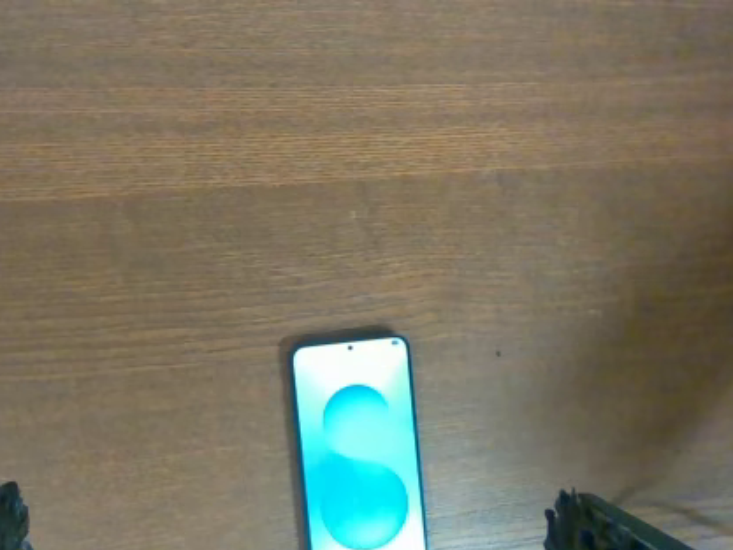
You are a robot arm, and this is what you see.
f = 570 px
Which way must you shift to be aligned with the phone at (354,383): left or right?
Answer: Pretty sure it's right.
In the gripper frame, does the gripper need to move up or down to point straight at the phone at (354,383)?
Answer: Go down.
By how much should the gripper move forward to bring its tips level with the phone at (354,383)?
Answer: 9.0 inches along the approach axis.
